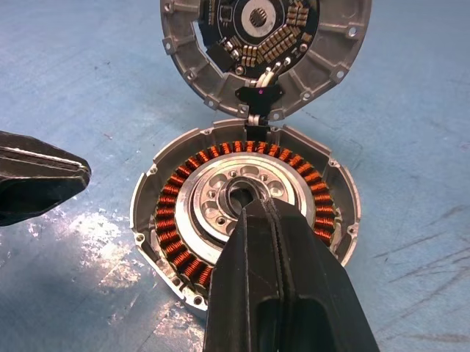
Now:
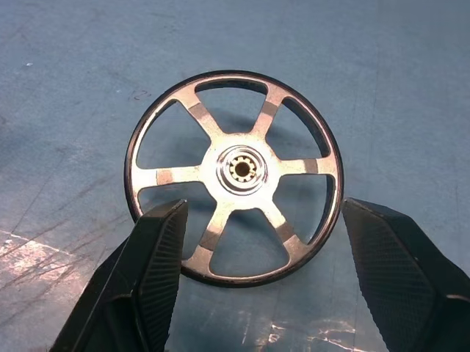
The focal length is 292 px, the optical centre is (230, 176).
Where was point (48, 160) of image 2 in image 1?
[406, 183]
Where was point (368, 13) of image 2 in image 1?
out of view
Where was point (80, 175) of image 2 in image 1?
[438, 200]
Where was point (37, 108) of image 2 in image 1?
[383, 142]
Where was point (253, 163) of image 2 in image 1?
out of view
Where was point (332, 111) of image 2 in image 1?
out of view
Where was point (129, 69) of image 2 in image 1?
[448, 122]
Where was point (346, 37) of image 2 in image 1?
out of view
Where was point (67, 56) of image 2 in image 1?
[391, 106]
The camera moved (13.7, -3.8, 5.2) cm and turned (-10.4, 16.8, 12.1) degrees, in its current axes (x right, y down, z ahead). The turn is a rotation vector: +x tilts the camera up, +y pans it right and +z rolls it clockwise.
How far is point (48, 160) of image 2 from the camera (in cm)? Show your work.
Same point in image 1: (406, 183)
Lens distortion: small
With the camera's turn undone = (406, 183) rotated by (10.4, -16.8, -12.1) degrees = (300, 107)
Disparity in x = 300 − 48 = 252 px
Pixels from centre = 300 − 230 = 70 px
Depth = (focal length × move right − pixels from centre × move ahead) / disparity = (292 × 13.7 − 70 × 5.2) / 252 = (4000.4 − 364) / 252 = 3636.4 / 252 = 14.4 cm
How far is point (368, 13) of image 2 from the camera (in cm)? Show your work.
Same point in image 1: out of view, so can't triangulate
Depth ≈ 23.2 cm
